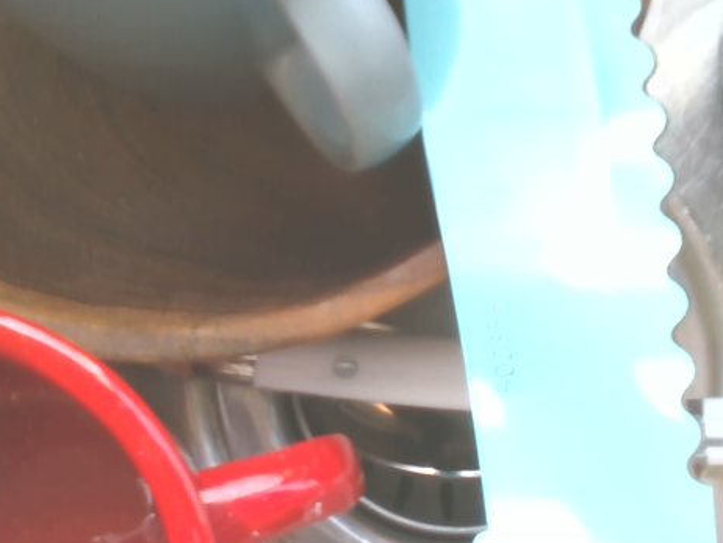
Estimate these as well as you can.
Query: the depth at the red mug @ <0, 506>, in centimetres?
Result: 21.0 centimetres
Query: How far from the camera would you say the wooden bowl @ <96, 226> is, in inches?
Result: 8.4 inches
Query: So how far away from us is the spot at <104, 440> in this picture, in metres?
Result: 0.212 metres
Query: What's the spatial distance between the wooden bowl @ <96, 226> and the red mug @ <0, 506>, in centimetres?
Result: 6.5 centimetres
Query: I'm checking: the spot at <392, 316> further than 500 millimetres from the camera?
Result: no
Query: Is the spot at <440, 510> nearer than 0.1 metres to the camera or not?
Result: no
